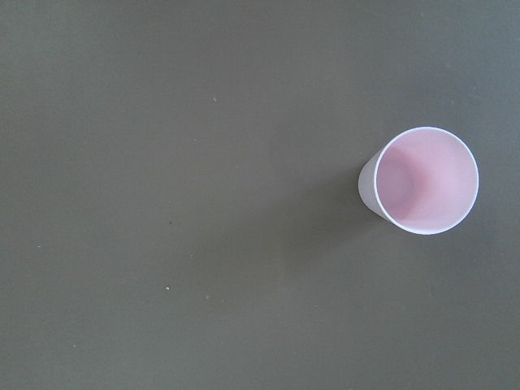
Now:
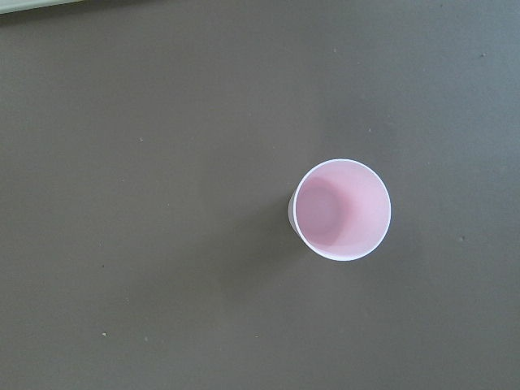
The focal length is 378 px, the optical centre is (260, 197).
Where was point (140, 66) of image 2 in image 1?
[218, 23]
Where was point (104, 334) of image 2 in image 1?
[167, 288]
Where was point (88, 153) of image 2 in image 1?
[162, 110]
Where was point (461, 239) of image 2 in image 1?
out of view
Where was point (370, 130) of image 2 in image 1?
[452, 102]
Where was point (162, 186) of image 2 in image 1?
[232, 147]
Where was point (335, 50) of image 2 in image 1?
[421, 14]
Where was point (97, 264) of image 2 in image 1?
[164, 220]
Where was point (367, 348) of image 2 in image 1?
[429, 330]
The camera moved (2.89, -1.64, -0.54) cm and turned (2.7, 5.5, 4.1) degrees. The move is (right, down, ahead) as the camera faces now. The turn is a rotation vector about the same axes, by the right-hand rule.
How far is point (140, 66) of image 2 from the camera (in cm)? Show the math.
Same point in image 1: (218, 23)
Lens distortion: small
Corrected for the turn = (218, 23) rotated by (-2.7, -5.5, -4.1) degrees = (170, 46)
Disparity in x = 170 - 140 = 30 px
Pixels from centre = 170 - 260 = -90 px
Depth = (focal length · move right - pixels from centre · move ahead) / disparity = (378 · 2.89 - (-90) · (-0.54)) / 30 = (1092.42 - 48.6) / 30 = 1043.82 / 30 = 34.8 cm
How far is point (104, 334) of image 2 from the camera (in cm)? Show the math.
Same point in image 1: (167, 288)
Lens distortion: small
Corrected for the turn = (167, 288) rotated by (-2.7, -5.5, -4.1) degrees = (134, 318)
Disparity in x = 134 - 104 = 30 px
Pixels from centre = 134 - 260 = -126 px
Depth = (focal length · move right - pixels from centre · move ahead) / disparity = (378 · 2.89 - (-126) · (-0.54)) / 30 = (1092.42 - 68.04) / 30 = 1024.38 / 30 = 34.1 cm
